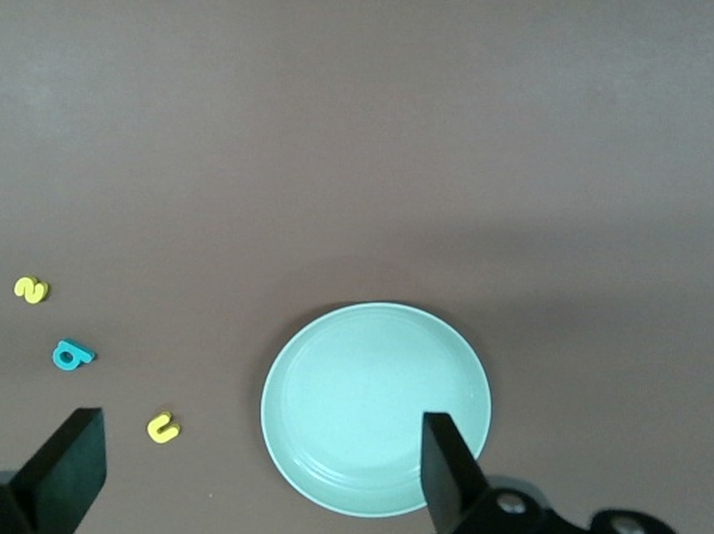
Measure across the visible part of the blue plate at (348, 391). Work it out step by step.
Real size ~ 19.8 cm
Edges: (290, 484), (455, 331)
Apparent size = sqrt((455 - 290)**2 + (484 - 331)**2) = 225 px
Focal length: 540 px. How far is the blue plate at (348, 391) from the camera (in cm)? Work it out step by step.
Distance = focal length * real size / apparent size = 540 * 19.8 / 225 = 47.5 cm
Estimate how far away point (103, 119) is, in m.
0.45
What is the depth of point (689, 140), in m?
0.46
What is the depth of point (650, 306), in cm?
47.6
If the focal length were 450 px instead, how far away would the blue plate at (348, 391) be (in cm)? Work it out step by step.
Distance = focal length * real size / apparent size = 450 * 19.8 / 225 = 39.6 cm
